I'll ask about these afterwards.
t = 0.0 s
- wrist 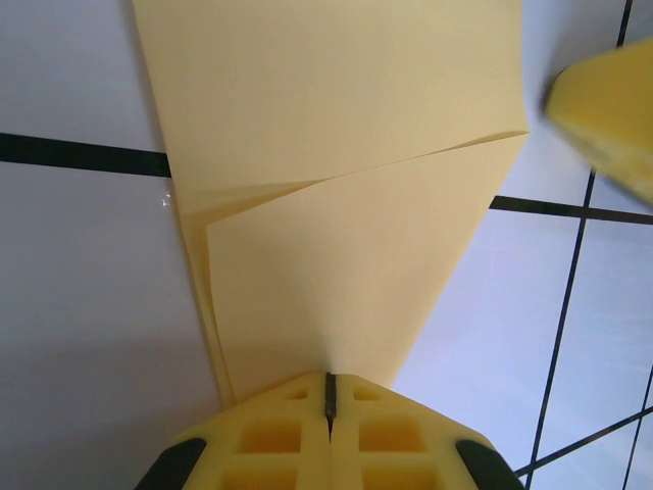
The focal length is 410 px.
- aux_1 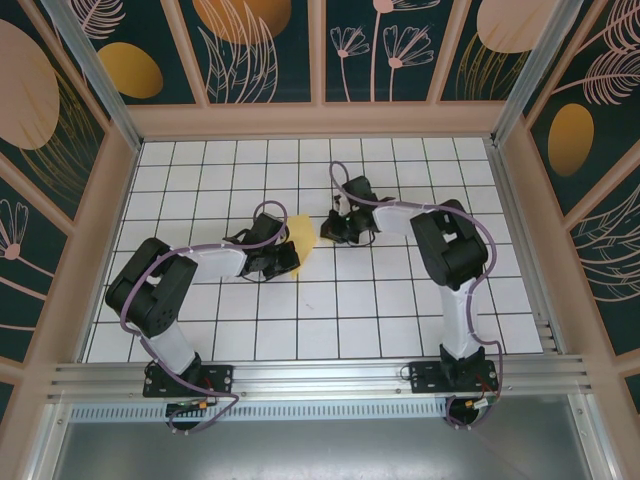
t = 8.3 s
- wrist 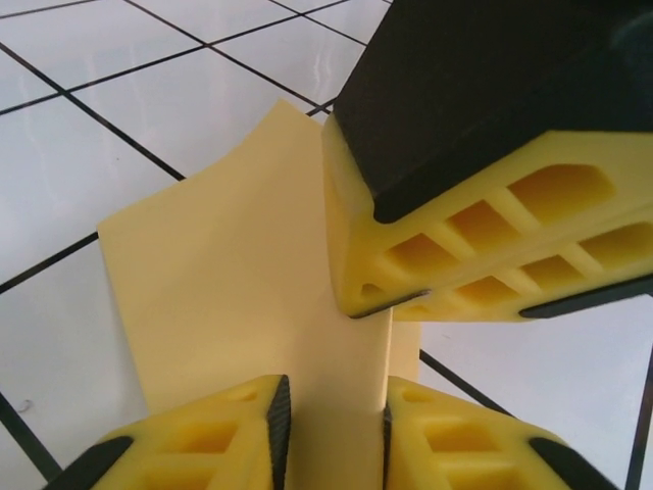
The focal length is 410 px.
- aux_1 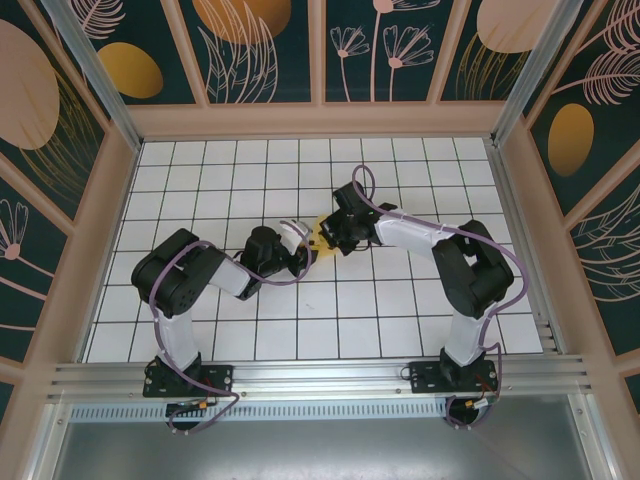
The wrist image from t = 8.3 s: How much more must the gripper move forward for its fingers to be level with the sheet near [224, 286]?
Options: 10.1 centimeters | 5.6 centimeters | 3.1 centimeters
5.6 centimeters
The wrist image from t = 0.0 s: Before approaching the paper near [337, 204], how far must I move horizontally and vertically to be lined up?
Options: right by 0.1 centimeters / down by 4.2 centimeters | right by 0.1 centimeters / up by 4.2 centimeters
right by 0.1 centimeters / up by 4.2 centimeters
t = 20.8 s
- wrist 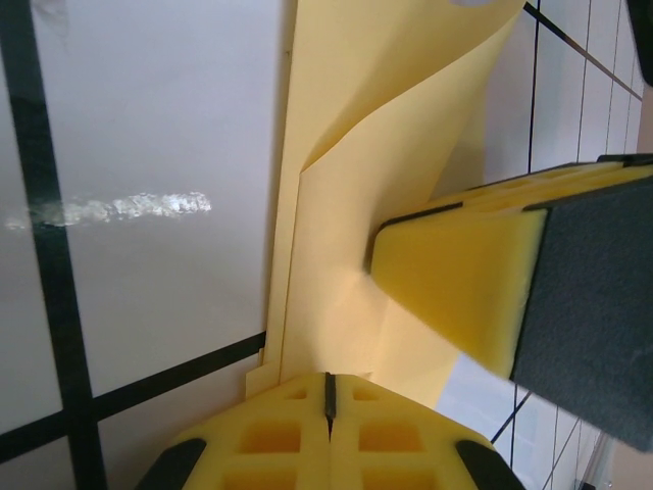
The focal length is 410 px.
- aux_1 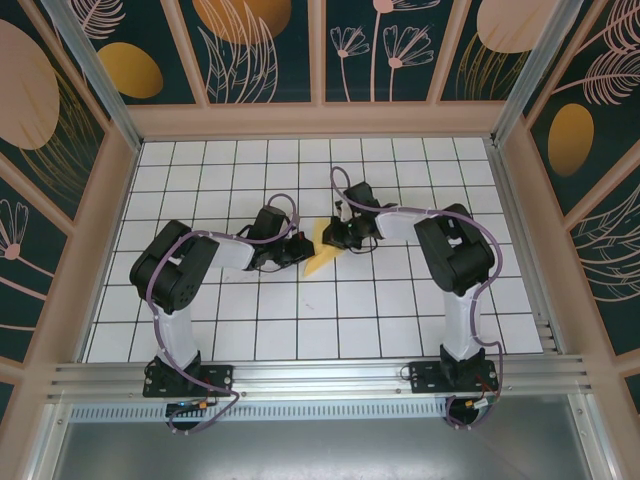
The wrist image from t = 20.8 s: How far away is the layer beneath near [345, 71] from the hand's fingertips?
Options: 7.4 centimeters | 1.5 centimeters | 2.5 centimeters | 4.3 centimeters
7.4 centimeters
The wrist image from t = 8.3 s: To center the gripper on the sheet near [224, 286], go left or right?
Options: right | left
left
